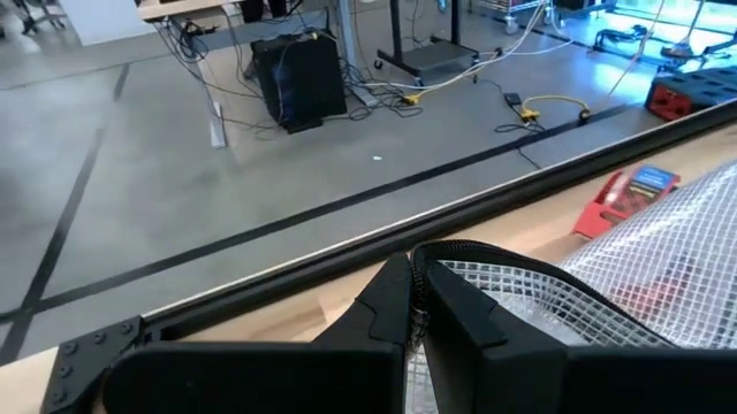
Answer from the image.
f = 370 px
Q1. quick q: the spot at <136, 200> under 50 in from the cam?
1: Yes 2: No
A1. 2

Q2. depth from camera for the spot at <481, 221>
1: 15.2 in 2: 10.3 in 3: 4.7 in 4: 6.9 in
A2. 1

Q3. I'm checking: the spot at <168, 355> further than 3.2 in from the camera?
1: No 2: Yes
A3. 1

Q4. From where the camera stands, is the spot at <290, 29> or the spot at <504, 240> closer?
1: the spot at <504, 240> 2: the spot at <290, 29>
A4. 1

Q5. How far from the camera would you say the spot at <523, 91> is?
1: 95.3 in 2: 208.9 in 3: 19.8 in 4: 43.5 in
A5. 1

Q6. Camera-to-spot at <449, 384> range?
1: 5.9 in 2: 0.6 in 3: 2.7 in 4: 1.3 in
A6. 3

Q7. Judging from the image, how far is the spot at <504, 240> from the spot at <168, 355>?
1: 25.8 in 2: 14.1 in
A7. 2

